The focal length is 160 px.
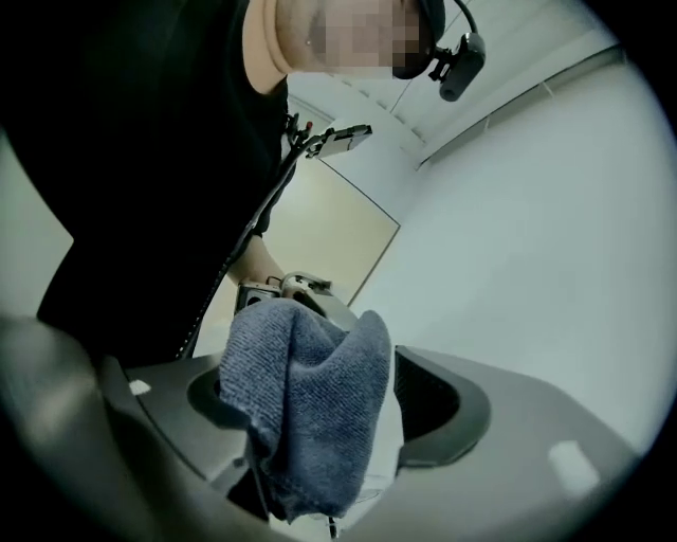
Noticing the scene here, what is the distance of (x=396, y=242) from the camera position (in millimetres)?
1002

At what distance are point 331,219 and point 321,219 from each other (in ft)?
0.230

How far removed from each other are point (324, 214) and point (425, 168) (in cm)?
137.6

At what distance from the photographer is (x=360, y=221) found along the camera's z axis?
1.063m

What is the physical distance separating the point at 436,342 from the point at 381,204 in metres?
1.009

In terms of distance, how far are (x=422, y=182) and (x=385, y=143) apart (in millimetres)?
639

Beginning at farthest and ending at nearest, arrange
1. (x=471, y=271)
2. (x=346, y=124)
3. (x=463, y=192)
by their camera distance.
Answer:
(x=346, y=124) > (x=463, y=192) > (x=471, y=271)

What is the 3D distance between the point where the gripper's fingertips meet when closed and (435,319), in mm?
435

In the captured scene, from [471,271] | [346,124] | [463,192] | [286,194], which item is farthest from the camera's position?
[346,124]

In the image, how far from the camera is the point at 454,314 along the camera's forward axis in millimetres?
365

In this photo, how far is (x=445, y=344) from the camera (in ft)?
1.091

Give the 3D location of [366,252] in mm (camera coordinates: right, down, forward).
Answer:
(201, -115, 1060)

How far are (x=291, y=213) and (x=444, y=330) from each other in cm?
98.8

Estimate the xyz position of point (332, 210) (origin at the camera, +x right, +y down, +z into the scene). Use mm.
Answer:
(-27, -397, 1027)

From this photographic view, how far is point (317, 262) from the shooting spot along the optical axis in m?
0.988

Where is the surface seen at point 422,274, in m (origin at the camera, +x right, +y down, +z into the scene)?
(0.341, 0.021, 0.587)

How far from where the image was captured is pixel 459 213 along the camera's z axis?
0.590m

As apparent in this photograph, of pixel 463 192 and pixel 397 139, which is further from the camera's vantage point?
pixel 397 139

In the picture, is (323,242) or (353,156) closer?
(323,242)

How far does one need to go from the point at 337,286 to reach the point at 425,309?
0.606m

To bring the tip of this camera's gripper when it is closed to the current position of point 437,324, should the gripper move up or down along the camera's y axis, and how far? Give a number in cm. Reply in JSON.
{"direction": "down", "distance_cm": 10.3}

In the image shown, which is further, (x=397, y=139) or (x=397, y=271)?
(x=397, y=139)

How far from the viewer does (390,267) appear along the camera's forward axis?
2.818 feet

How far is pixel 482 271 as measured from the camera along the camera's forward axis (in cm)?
35.6

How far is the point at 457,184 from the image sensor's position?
73.6 centimetres

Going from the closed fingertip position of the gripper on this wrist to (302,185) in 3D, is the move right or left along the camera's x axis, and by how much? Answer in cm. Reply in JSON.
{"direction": "left", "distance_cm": 22.8}

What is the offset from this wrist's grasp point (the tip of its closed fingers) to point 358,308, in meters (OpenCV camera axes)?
(0.125, 0.165, 0.758)
